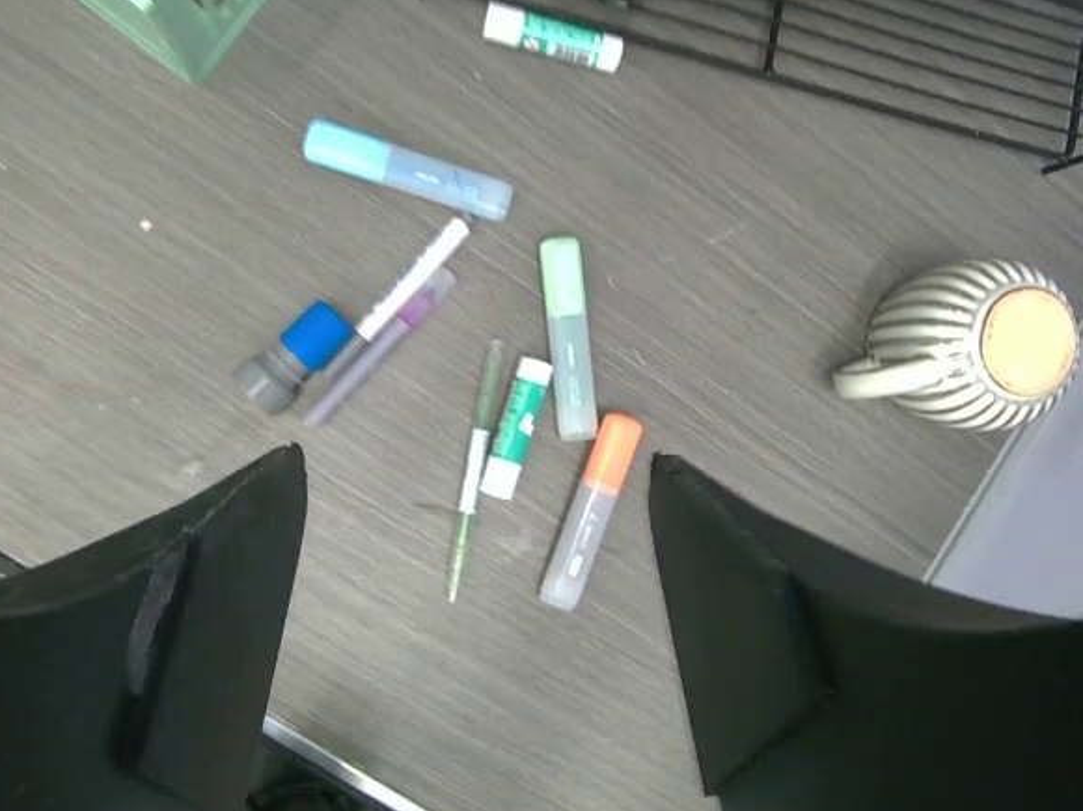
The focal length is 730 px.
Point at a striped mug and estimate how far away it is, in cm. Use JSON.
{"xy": [955, 347], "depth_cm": 39.3}
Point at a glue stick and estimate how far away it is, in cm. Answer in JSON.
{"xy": [550, 36], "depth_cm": 41.5}
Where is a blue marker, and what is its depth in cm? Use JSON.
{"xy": [407, 168], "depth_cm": 40.5}
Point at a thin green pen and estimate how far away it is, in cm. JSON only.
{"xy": [476, 455], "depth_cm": 42.0}
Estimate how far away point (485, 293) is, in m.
0.428
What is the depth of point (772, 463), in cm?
45.4
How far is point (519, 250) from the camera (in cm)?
43.0
